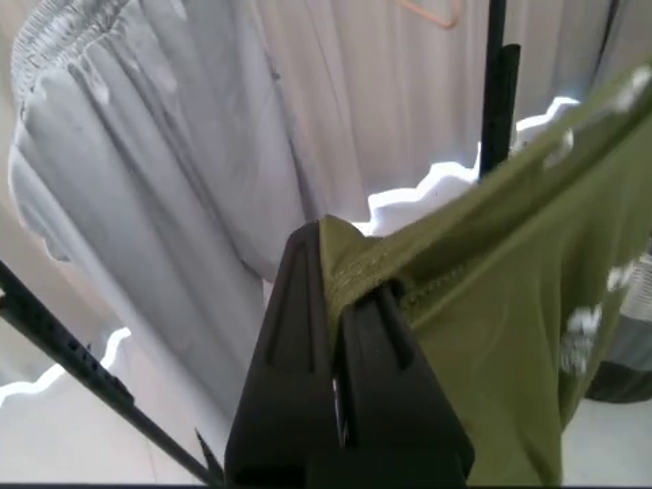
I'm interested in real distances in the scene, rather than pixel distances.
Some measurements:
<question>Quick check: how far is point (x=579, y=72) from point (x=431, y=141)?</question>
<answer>Looks like 65.3 cm.</answer>
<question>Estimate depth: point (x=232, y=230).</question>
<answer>I'd say 54.6 cm.</answer>
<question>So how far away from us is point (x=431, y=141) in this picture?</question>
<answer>Point (x=431, y=141) sits about 156.3 cm away.</answer>
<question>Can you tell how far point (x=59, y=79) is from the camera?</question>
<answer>Close to 29.8 cm.</answer>
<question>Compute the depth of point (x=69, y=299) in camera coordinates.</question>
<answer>Roughly 120.3 cm.</answer>
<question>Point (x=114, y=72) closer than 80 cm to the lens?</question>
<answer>Yes</answer>
